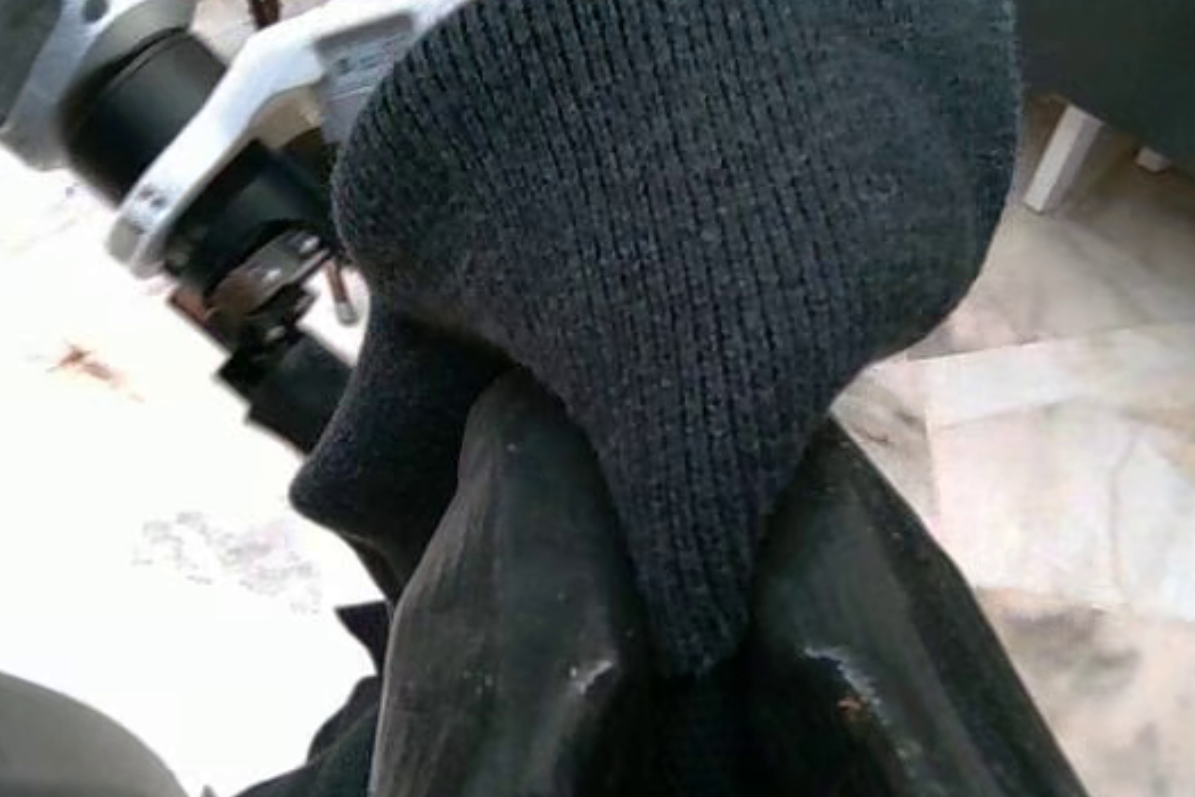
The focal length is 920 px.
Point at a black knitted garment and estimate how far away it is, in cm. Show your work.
Location: (693, 181)
Opposite edges: (410, 55), (879, 357)
Size in the image = sqrt((879 - 410)^2 + (357 - 55)^2) = 558 px
Real size ≈ 4.0 cm
Distance = focal length * real size / size in the image = 920 * 4.0 / 558 = 6.6 cm
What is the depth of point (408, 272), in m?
0.08
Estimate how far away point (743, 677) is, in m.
0.06
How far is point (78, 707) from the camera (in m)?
0.39
